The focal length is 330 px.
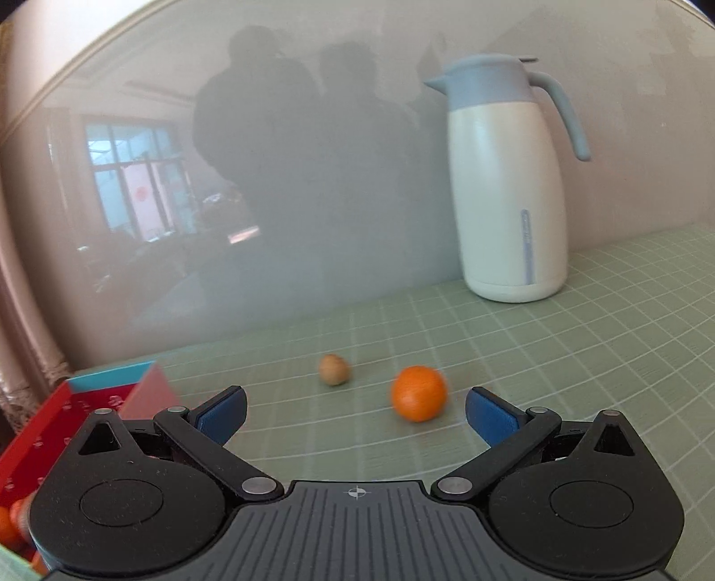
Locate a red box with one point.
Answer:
(48, 429)

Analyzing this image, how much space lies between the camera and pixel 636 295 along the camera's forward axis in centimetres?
26.8

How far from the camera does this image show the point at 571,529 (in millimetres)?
41

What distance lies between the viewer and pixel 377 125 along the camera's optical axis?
0.370m

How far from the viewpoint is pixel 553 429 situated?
78 mm

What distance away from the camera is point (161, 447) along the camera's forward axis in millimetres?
80

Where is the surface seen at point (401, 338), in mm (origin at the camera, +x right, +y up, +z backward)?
(45, -29, -330)

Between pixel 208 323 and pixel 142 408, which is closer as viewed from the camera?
pixel 142 408

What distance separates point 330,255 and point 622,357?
358 millimetres

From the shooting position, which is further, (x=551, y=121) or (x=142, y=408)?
(x=551, y=121)

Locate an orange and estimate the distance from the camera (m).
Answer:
(419, 393), 0.215 m

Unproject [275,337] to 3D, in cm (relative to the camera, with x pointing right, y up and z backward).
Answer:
(-9.7, -3.4, -39.1)

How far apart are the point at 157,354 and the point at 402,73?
0.529 metres

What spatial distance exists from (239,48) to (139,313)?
0.433 metres

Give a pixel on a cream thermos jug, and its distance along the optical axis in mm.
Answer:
(510, 188), 282 mm

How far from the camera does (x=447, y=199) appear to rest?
40.7 centimetres

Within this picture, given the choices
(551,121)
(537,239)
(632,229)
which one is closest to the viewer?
(537,239)

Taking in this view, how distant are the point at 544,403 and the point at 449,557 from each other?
0.200 meters

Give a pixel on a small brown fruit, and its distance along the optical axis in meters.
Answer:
(334, 369), 0.278 meters

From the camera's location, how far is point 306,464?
0.694ft

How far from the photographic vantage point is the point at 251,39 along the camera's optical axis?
12.40 inches

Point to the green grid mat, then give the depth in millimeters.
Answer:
(558,357), 237 millimeters
